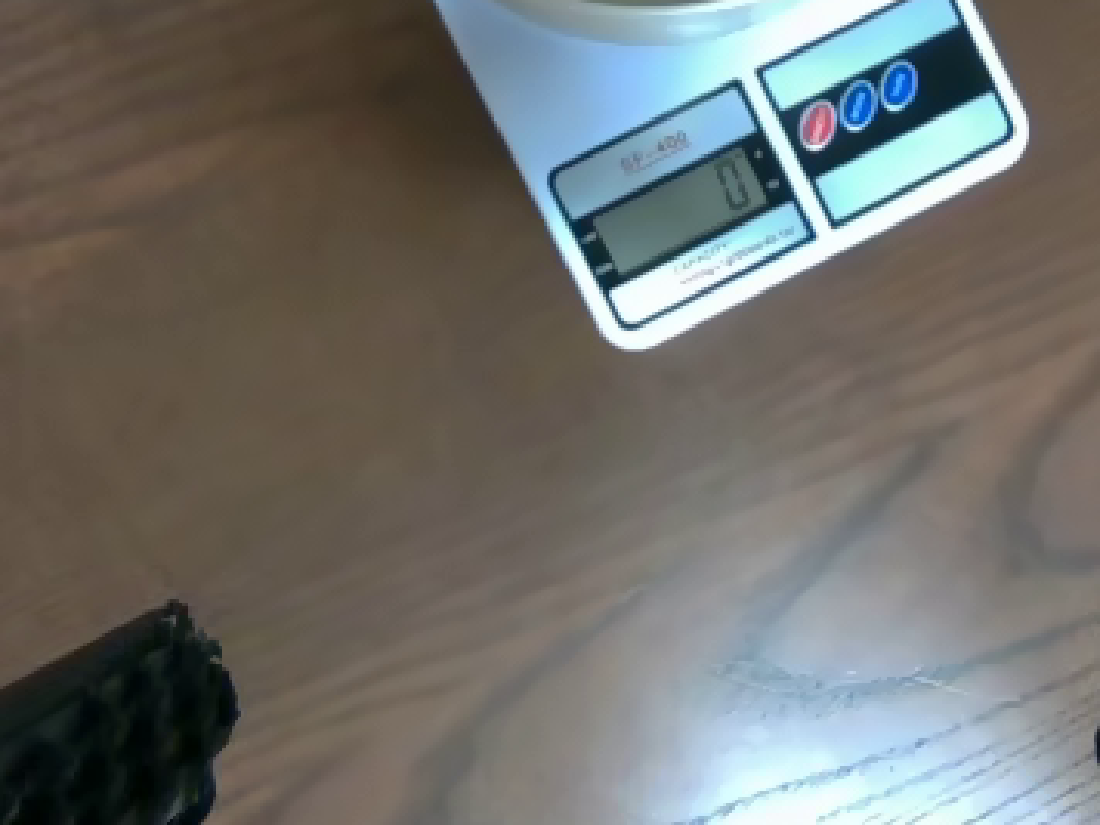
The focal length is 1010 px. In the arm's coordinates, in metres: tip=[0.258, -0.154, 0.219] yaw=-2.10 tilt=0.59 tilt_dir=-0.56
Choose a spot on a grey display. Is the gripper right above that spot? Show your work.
Grey display: pixel (712, 196)
Where the gripper would land: (655, 529)
Error right in the image ≈ 0.016 m
Error up in the image ≈ 0.103 m
Image right, in the arm's axes = (cos(yaw), sin(yaw)) = (cos(-2.10), sin(-2.10)) = (-0.505, -0.863)
Image up, in the arm's axes = (-sin(yaw), cos(yaw)) = (0.863, -0.505)
Move = error right × image right + error up × image up = 0.016 × (-0.505, -0.863) + 0.103 × (0.863, -0.505) = (0.081, -0.066) m
Target = tip + move = (0.258, -0.154) + (0.081, -0.066) = (0.339, -0.220) m
Length of the move = √(0.081² + (-0.066)²) = 0.104 m
Lined up (within 0.02 m)? 0.104 ≥ 0.02, so no
